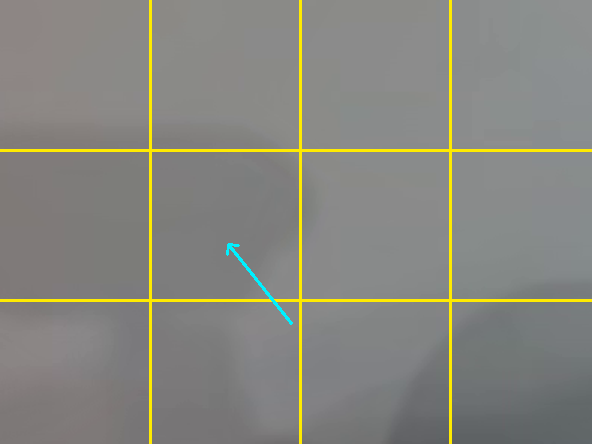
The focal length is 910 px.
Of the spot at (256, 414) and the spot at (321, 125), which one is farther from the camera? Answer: spot at (321, 125)
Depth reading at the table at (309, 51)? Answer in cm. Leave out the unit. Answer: 29.9
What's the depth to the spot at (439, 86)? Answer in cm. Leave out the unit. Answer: 30.3
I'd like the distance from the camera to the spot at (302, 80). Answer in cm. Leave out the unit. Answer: 29.5
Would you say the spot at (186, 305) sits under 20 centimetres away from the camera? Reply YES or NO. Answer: NO
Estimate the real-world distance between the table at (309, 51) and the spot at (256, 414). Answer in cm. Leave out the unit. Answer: 12.0
